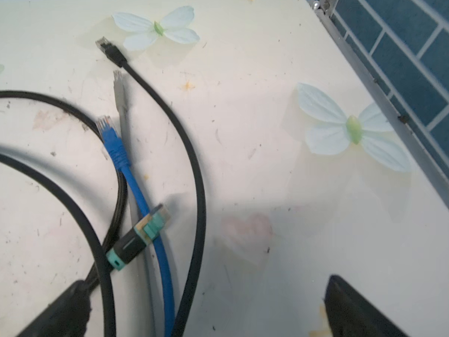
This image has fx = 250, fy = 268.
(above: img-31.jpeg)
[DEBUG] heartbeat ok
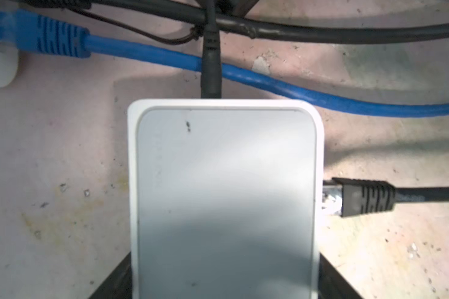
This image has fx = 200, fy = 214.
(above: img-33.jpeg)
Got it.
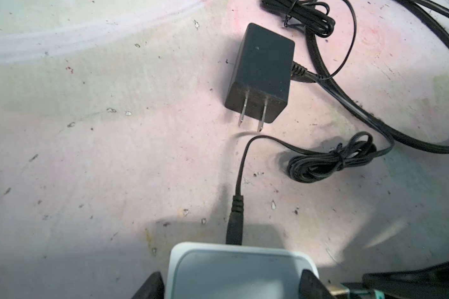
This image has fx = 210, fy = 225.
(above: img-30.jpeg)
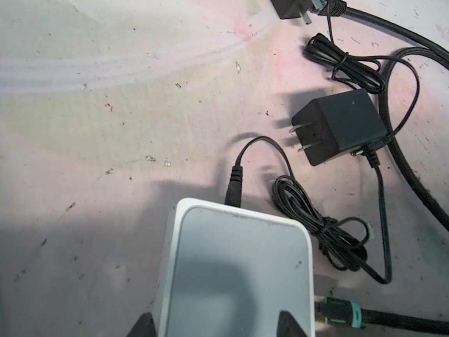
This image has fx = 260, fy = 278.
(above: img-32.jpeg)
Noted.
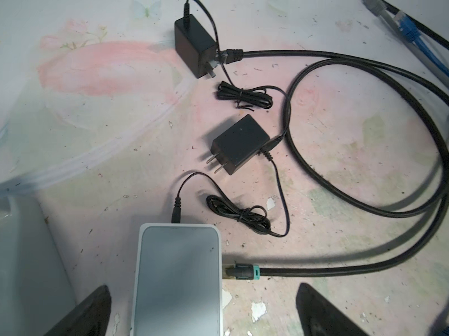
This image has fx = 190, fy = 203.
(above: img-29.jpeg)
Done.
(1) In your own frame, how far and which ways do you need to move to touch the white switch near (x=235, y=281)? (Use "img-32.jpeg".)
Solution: 0.009 m right, 0.004 m up, 0.015 m forward
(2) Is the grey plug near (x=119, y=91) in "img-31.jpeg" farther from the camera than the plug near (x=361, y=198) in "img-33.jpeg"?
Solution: yes
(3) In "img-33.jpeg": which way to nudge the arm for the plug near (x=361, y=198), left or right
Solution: right
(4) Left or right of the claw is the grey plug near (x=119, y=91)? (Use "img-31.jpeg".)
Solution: left
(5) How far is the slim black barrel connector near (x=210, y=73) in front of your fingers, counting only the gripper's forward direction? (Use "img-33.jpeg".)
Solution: 0.019 m
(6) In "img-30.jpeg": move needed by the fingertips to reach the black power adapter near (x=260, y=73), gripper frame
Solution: 0.020 m right, 0.072 m up, 0.073 m forward
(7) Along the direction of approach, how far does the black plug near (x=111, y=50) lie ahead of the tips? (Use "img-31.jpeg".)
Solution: 0.225 m
